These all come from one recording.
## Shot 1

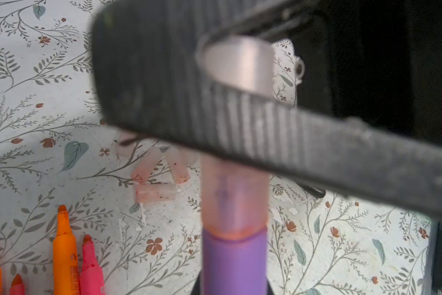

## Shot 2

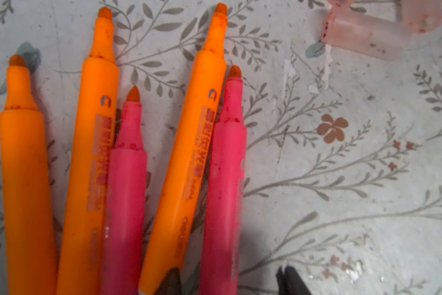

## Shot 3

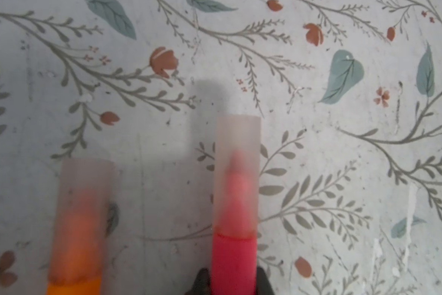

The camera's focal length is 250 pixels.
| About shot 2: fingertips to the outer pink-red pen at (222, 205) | 27 millimeters |
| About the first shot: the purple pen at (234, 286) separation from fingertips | 52 millimeters |
